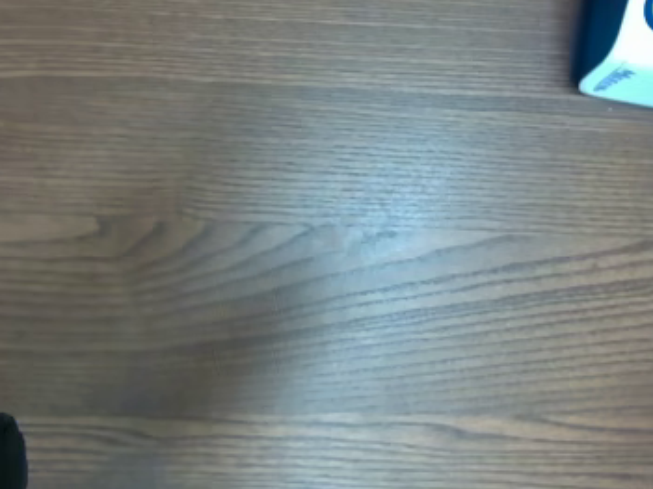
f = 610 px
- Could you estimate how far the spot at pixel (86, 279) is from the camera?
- Looks like 0.375 m.
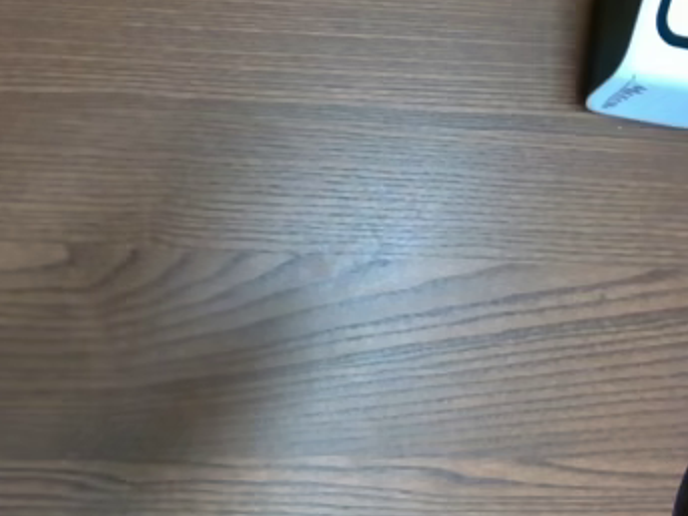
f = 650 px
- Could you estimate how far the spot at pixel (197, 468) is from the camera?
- Looks like 0.375 m.
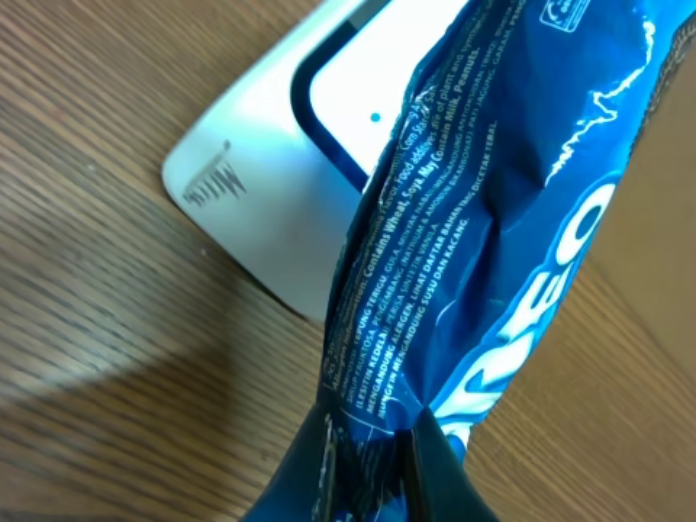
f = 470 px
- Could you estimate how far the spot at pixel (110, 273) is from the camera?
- Looks like 0.168 m.
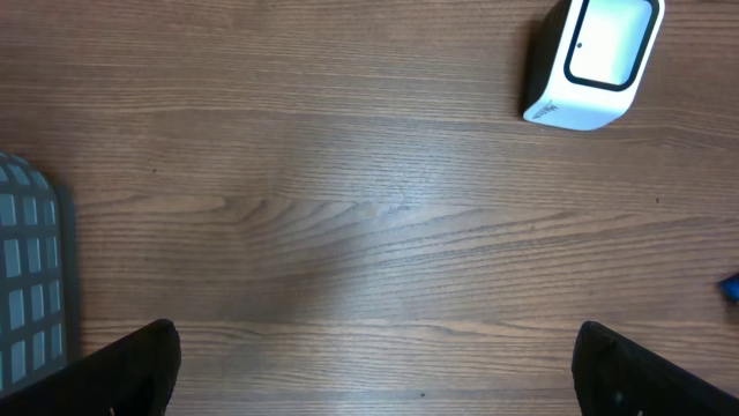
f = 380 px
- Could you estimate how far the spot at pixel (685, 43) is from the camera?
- Looks like 0.437 m.
